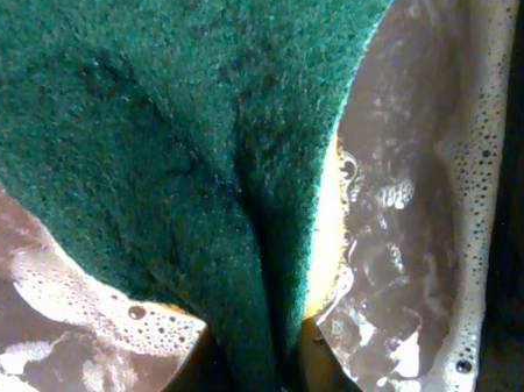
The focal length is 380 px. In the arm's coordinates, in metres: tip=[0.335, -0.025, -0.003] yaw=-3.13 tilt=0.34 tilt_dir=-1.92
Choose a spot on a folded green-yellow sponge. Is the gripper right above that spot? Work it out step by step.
Folded green-yellow sponge: pixel (160, 148)
Where the gripper would land: (261, 317)
Error right in the picture ≈ -0.025 m
Error up in the picture ≈ 0.041 m
Picture right, in the arm's axes = (cos(yaw), sin(yaw)) = (cos(-3.13), sin(-3.13)) = (-1.000, -0.012)
Picture up, in the arm's axes = (-sin(yaw), cos(yaw)) = (0.012, -1.000)
Move = error right × picture right + error up × picture up = -0.025 × (-1.000, -0.012) + 0.041 × (0.012, -1.000) = (0.025, -0.041) m
Goal = tip + move = (0.335, -0.025) + (0.025, -0.041) = (0.360, -0.066) m
Length of the move = √(0.025² + (-0.041)²) = 0.048 m
Lined up (within 0.02 m)? 0.048 ≥ 0.02, so no
